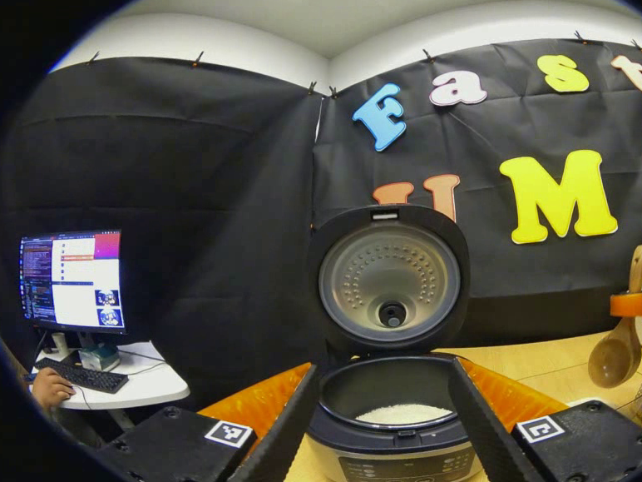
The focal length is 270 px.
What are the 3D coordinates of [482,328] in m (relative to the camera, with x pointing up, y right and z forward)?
(-0.295, 0.464, 0.630)

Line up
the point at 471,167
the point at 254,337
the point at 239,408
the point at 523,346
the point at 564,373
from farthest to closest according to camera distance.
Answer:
the point at 254,337 → the point at 471,167 → the point at 523,346 → the point at 564,373 → the point at 239,408

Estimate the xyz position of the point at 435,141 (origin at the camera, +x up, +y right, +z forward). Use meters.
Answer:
(0.404, 0.375, 0.797)

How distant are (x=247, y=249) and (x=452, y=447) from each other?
0.879 m

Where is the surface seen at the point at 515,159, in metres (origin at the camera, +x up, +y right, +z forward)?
(0.290, 0.548, 0.589)

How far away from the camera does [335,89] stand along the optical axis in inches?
45.44

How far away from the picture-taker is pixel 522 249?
1.882 ft

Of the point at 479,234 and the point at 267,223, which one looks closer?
the point at 479,234

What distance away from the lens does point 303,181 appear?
1.071 m

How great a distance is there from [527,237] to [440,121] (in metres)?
0.551

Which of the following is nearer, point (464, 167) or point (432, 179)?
point (464, 167)

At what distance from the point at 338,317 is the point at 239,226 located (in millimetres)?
655

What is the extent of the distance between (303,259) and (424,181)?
0.557m

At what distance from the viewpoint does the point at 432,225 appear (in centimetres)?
29.2

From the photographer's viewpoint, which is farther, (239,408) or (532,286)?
(532,286)

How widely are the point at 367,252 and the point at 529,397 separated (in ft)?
0.908

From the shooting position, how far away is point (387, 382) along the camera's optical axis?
1.132 feet

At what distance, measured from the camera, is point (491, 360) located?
511mm

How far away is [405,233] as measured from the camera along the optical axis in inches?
12.21

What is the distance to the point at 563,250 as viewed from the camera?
48.8 centimetres

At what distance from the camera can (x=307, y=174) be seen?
3.567 ft

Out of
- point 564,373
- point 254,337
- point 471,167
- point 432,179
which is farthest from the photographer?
point 254,337

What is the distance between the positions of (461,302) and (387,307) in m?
0.106
